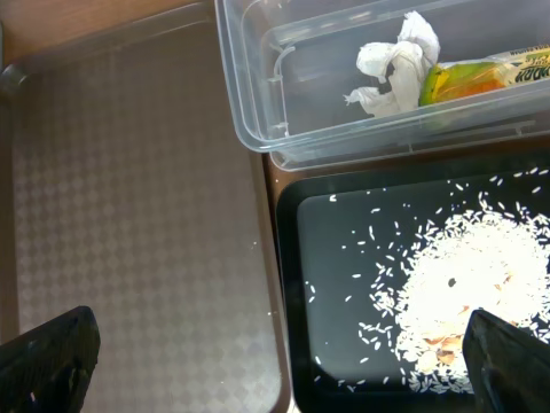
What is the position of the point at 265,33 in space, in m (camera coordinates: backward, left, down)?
(-0.341, 0.009, -0.159)

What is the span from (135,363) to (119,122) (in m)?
0.240

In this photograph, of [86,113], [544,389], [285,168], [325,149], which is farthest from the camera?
[86,113]

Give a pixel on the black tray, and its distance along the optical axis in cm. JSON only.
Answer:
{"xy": [297, 286], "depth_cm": 32.1}

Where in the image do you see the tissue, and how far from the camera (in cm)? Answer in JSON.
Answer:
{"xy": [399, 65], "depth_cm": 28.6}

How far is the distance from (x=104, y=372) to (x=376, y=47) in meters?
0.385

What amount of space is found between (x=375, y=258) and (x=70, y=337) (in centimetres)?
26.0

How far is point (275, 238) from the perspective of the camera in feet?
1.080

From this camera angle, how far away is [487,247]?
0.290 m

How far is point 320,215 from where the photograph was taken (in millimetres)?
323

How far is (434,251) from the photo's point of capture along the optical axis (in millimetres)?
298

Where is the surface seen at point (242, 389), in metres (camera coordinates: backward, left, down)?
(-0.323, 0.028, 0.159)

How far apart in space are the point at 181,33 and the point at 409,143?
0.253 m

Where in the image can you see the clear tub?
(256, 103)

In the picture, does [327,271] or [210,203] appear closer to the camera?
[327,271]

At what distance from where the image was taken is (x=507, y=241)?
0.287m

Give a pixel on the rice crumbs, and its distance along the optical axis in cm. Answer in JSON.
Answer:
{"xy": [476, 275], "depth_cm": 28.9}

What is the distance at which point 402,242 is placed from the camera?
305 mm

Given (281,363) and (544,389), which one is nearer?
(544,389)

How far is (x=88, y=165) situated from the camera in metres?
0.388

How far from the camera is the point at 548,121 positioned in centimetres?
28.3
